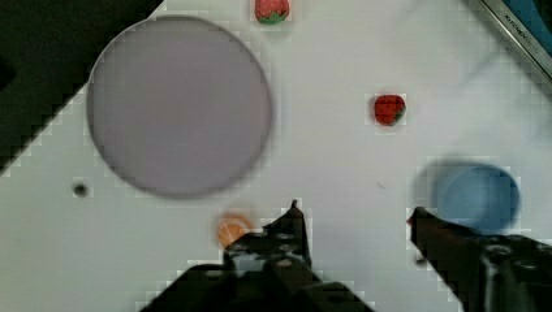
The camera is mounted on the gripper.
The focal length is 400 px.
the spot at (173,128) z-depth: 53.4 centimeters
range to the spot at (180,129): 53.5 centimeters
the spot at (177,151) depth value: 53.7 centimeters
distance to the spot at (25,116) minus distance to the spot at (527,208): 64.2 centimeters
